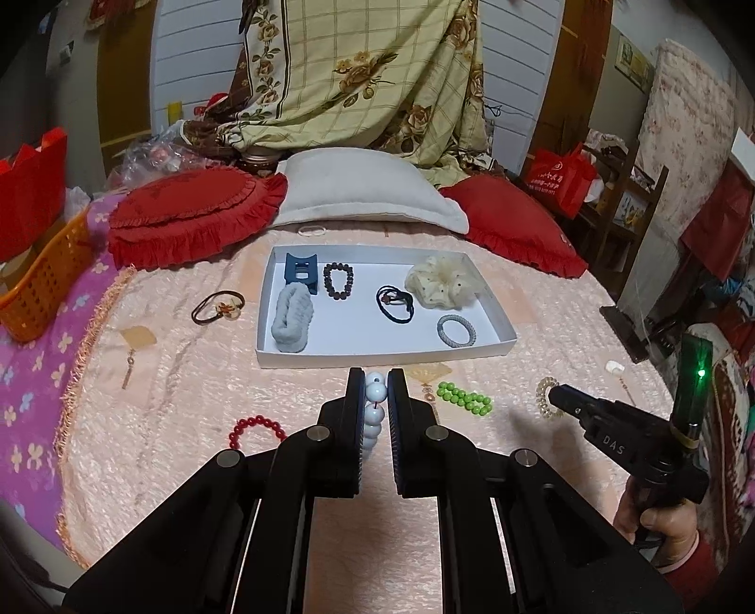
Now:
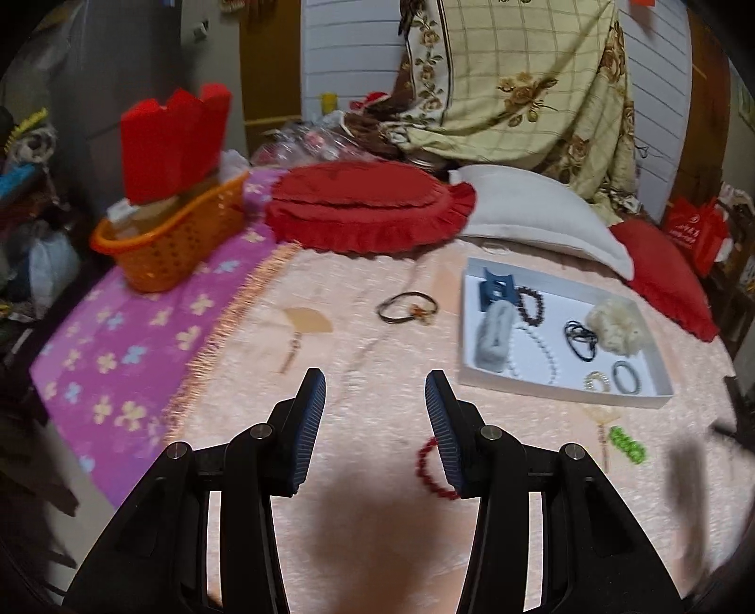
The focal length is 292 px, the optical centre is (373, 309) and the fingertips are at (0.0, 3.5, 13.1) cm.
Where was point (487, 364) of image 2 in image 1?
[282, 345]
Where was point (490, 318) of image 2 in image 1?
[279, 302]
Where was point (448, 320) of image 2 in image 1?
[253, 311]
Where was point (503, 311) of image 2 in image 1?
[293, 292]
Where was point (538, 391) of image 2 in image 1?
[344, 362]
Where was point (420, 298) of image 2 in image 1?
[227, 295]
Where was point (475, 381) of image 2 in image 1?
[276, 363]
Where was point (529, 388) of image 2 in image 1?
[333, 360]
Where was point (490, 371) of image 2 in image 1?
[287, 353]
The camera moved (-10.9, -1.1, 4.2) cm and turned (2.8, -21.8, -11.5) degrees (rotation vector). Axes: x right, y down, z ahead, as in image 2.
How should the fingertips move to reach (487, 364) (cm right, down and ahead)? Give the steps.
Same point in image 1: (282, 345)
Lens distortion: too large to triangulate
Estimated depth ≈ 29.2 cm
Right of the camera ≈ 12.2 cm
Down from the camera ≈ 5.9 cm
Offset = (right, down, depth) - fingertips = (12.2, 5.9, 29.2) - (0.0, 3.5, 13.1) = (12.2, 2.4, 16.1) cm
Is that point where the fingertips would close? no
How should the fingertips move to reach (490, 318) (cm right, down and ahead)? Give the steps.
Same point in image 1: (279, 302)
Lens distortion: too large to triangulate
Estimated depth ≈ 30.7 cm
Right of the camera ≈ 13.0 cm
Down from the camera ≈ 1.0 cm
Offset = (right, down, depth) - fingertips = (13.0, 1.0, 30.7) - (0.0, 3.5, 13.1) = (13.0, -2.5, 17.6) cm
Is that point where the fingertips would close? no
